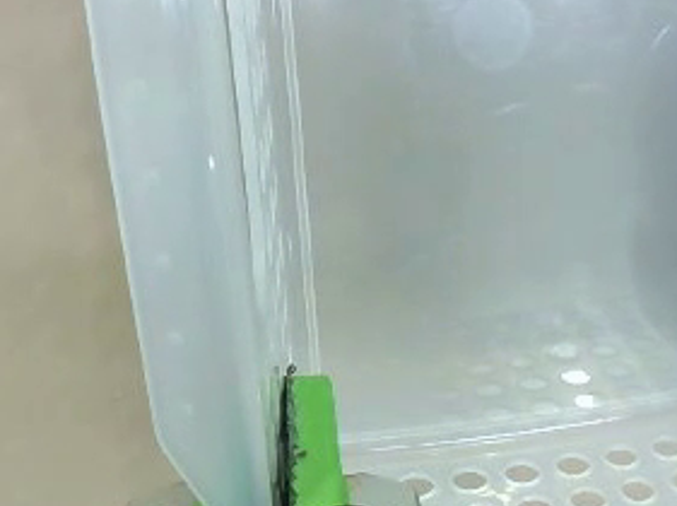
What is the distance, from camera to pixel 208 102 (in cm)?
8.7

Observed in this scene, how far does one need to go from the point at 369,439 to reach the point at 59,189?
3.96 inches

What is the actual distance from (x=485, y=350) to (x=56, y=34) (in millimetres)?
125

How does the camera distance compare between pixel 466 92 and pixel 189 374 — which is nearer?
pixel 189 374

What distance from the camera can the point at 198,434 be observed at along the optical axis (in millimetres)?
98

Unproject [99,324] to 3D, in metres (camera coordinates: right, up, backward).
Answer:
(-0.057, -0.018, -0.206)

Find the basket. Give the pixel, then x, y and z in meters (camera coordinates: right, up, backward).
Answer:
(177, 56), at (-0.015, 0.019, -0.082)

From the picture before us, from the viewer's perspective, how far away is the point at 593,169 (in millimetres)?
194

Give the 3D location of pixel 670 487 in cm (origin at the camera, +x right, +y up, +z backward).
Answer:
(8.5, -6.0, -20.7)

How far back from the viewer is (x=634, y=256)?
204 mm

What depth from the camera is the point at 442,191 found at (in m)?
0.195

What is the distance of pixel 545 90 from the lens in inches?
7.33

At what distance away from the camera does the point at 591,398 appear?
222mm

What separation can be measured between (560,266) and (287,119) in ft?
0.242

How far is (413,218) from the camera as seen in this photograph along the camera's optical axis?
197 mm

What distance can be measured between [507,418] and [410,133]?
0.081m

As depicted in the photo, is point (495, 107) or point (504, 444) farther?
point (504, 444)

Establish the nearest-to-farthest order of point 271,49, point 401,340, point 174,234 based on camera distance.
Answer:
point 174,234
point 271,49
point 401,340
